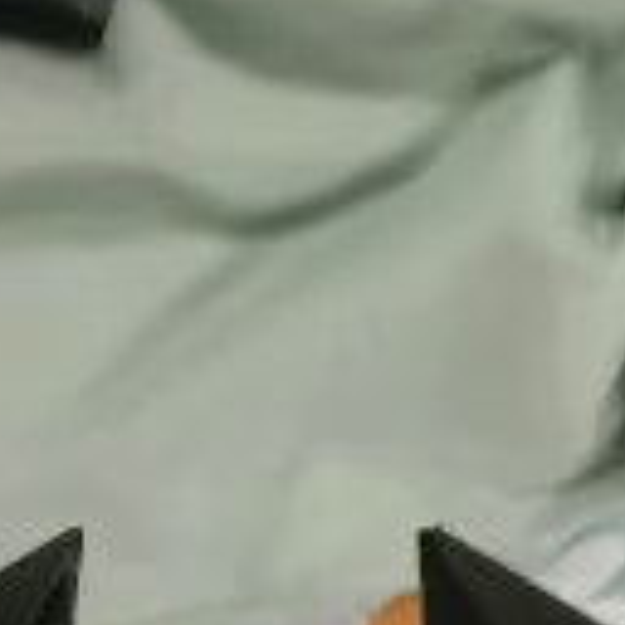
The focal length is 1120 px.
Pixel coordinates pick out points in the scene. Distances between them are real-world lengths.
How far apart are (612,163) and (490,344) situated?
0.057 meters

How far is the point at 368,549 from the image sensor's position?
0.309 metres

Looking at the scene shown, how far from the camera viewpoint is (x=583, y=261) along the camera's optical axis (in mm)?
306

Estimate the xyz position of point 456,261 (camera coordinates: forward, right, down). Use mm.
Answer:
(304, 38, -14)

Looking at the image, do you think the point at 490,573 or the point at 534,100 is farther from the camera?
the point at 534,100

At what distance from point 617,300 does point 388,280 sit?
2.45 inches

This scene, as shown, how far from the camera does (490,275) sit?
0.305m

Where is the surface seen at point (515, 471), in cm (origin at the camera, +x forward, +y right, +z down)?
(31.0, 5.5, 4.4)

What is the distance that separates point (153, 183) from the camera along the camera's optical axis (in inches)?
11.59

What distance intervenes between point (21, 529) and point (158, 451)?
43 mm

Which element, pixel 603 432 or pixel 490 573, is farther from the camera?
pixel 603 432

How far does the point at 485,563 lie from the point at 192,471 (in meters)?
0.139

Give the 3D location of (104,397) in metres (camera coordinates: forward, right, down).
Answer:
(0.299, -0.056, 0.023)

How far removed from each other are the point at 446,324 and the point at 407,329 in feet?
0.035

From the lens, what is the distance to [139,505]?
30.2cm

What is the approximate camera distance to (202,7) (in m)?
0.290

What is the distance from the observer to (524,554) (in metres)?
0.312

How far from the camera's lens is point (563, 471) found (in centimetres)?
31.1

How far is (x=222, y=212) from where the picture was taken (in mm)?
297

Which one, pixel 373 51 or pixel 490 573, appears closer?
pixel 490 573

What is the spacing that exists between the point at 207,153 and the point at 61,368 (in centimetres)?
6.9
